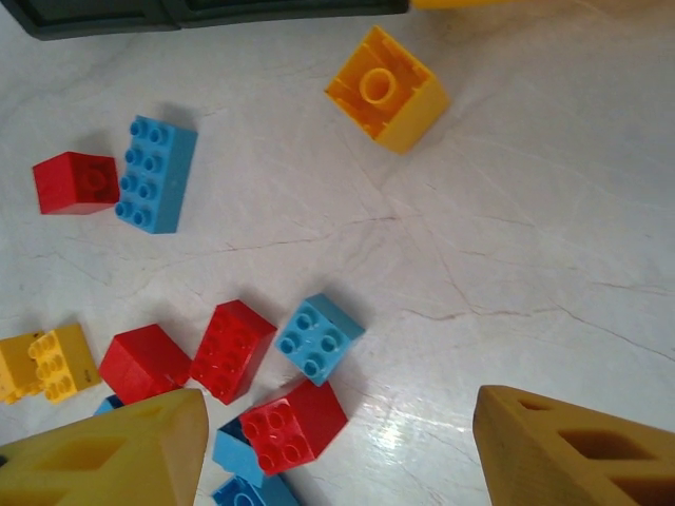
[request] After a horizontal mirror of the image, is the long blue brick at [157, 171] found to the right or left of the upturned yellow block at [386, 85]?
[reply] Right.
[request] Sorting items by how far they are from the camera, farthest first, does the upturned yellow block at [386, 85] come after the long blue brick at [157, 171]?
[reply] Yes.
[request] To drag the upturned yellow block at [386, 85] away from the long blue brick at [157, 171], should I pull it rightward in the picture?
[reply] Yes.
[request] Which direction should the upturned yellow block at [386, 85] be pushed, toward the camera or away from the camera, so it ends up the same distance from the lens as the long blue brick at [157, 171]?
[reply] Away from the camera.
